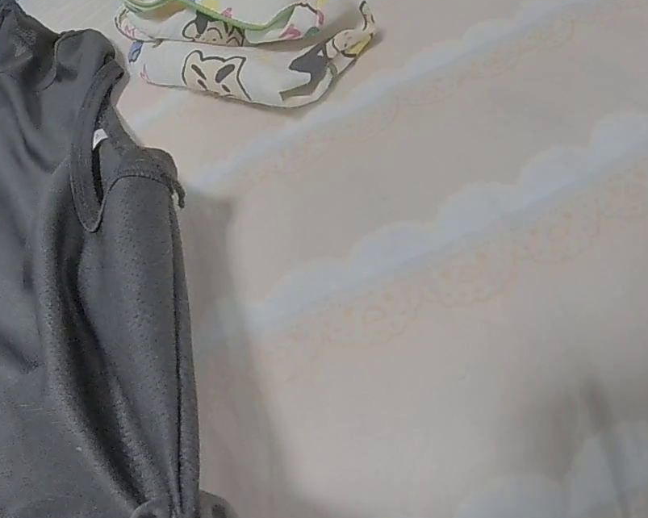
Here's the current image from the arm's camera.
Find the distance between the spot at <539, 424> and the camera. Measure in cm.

About 9.4 centimeters.

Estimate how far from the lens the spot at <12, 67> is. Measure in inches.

About 11.5 inches.

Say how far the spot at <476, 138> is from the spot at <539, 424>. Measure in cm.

About 8.9 centimeters.

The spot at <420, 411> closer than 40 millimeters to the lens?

No.

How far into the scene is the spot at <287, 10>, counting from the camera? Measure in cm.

About 18.4 centimeters.

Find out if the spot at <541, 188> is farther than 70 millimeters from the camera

Yes.

